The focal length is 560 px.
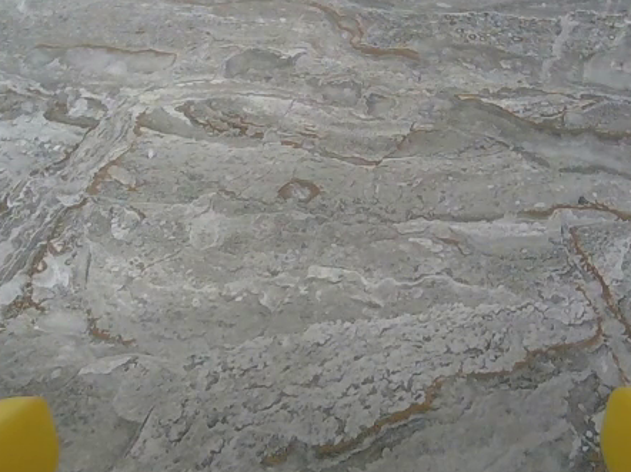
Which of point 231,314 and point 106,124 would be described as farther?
point 106,124

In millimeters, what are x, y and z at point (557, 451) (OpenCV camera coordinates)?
(64, 57, 149)

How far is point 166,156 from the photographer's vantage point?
0.215 metres

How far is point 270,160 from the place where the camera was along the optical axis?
0.698 ft

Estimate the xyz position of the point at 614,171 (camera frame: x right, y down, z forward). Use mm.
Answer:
(113, -24, 207)

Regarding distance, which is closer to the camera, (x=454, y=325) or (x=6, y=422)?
(x=6, y=422)

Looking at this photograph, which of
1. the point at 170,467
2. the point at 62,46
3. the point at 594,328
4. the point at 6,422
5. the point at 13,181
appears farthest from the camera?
the point at 62,46

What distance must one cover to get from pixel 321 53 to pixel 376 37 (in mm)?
28

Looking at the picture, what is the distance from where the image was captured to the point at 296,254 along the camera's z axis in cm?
18.8

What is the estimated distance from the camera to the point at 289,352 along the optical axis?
0.167 metres

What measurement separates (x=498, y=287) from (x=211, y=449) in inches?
3.91

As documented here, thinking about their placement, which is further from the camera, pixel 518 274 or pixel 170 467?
pixel 518 274

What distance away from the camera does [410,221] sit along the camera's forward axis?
0.639ft

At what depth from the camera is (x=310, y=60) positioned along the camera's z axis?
248mm

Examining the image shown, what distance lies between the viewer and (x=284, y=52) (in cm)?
25.2

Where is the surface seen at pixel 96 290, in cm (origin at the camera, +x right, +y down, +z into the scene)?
(-7.0, 1.7, 18.1)

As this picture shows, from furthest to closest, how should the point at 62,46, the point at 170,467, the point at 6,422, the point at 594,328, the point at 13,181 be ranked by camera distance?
the point at 62,46 → the point at 13,181 → the point at 594,328 → the point at 170,467 → the point at 6,422

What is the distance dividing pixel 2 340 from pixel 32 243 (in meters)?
0.036

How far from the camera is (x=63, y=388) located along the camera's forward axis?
162 mm

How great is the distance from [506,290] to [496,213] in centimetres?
3.1

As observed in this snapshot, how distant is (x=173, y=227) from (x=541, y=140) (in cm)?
14.5

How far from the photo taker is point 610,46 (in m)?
0.252
